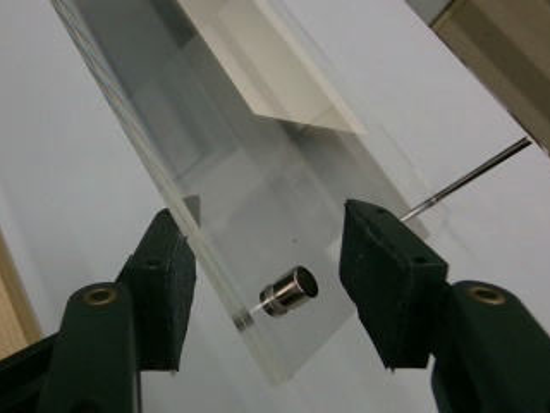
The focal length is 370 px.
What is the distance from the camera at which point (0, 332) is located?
13.5 cm

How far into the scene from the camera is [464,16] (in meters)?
1.337

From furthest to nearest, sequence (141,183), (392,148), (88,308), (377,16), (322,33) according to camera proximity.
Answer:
(377,16) > (322,33) > (392,148) > (141,183) > (88,308)

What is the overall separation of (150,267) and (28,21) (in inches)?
7.73

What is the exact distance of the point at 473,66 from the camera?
136.9 centimetres

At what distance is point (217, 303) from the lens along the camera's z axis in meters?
0.168

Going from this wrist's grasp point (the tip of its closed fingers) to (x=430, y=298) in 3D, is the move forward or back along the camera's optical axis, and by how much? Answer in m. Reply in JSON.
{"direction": "back", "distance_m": 0.036}

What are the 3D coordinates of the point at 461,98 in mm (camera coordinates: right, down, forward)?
(191, -111, 404)

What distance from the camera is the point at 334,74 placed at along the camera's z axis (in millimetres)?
307

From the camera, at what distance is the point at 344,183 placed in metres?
0.245

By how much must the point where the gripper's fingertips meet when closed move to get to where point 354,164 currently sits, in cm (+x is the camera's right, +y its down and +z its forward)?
(5.6, -3.7, 14.7)

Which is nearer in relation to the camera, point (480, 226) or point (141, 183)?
point (141, 183)

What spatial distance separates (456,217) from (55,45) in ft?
0.929

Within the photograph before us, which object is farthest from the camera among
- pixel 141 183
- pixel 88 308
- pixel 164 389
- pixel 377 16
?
pixel 377 16

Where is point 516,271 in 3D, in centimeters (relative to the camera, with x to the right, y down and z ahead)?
(17.3, 4.7, 28.6)

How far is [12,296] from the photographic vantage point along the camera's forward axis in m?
0.143

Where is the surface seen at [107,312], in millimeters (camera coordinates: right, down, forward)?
(-29, 18, 61)

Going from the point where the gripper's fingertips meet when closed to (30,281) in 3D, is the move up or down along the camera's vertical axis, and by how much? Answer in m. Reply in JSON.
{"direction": "down", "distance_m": 0.023}

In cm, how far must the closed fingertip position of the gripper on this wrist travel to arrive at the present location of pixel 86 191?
10.2

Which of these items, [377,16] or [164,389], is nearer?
[164,389]

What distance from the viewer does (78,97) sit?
0.184 meters

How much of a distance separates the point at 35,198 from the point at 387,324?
15.5cm

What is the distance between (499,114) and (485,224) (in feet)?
0.634

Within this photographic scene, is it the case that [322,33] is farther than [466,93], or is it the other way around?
[466,93]

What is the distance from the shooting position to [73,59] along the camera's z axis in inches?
7.58

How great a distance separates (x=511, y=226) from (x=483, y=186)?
3.7 cm

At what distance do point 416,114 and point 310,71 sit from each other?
0.361ft
